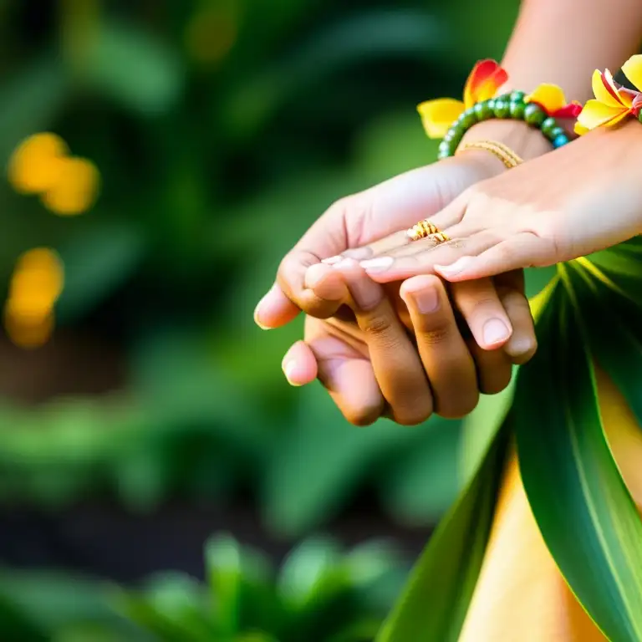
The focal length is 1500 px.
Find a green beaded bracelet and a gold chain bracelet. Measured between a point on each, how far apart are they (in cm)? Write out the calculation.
Green beaded bracelet: at (504, 112), depth ~ 86.5 cm
Gold chain bracelet: at (495, 150), depth ~ 85.7 cm
Gap across the image ~ 2.4 cm
Depth gap = 86.5 - 85.7 = 0.8 cm
Total distance = sqrt(gap across the image**2 + depth gap**2) = sqrt(2.4**2 + 0.8**2) = 2.5 cm
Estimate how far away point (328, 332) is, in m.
0.827
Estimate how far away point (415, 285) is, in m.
0.727
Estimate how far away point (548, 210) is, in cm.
75.3
